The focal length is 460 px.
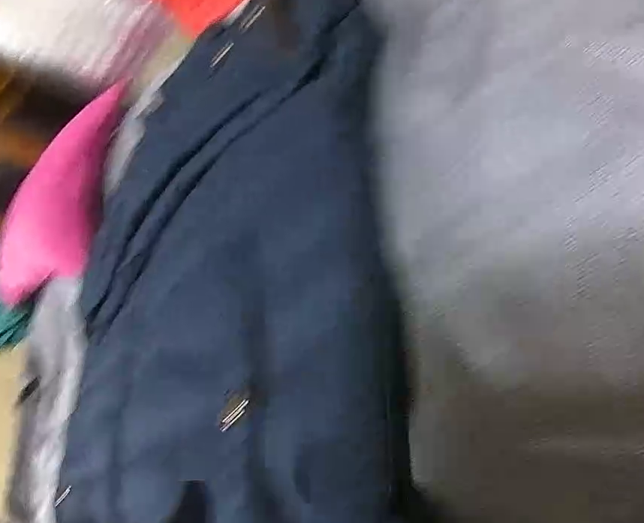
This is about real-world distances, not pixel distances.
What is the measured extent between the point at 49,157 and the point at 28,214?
0.399 feet

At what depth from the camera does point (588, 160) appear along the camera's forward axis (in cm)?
10.6

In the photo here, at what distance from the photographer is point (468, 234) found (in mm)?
127

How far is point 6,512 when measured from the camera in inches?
22.81

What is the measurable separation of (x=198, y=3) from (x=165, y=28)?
0.27 metres

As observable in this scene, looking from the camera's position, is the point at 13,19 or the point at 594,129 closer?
the point at 594,129

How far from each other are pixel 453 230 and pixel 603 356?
2.30 inches

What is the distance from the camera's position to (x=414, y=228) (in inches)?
5.88

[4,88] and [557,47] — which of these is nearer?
[557,47]

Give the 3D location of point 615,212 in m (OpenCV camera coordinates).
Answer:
(0.070, -0.016, 0.095)

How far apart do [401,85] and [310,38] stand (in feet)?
0.27

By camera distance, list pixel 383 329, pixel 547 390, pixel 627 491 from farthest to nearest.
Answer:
pixel 383 329
pixel 547 390
pixel 627 491

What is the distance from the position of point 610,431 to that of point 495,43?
137mm

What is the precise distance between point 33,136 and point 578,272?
126.2 centimetres

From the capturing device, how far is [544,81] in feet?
0.41

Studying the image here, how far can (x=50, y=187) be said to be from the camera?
0.69 metres

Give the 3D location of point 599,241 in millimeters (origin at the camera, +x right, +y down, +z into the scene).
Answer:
(66, -8, 96)

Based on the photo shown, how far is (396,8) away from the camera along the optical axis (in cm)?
23.7

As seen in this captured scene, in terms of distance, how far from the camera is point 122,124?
765mm

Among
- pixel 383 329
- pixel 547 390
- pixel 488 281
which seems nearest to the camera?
pixel 547 390

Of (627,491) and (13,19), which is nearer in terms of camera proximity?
(627,491)

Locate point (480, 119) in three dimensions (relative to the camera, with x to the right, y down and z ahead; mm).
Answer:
(52, -49, 142)

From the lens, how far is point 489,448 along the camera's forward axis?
3.94 inches
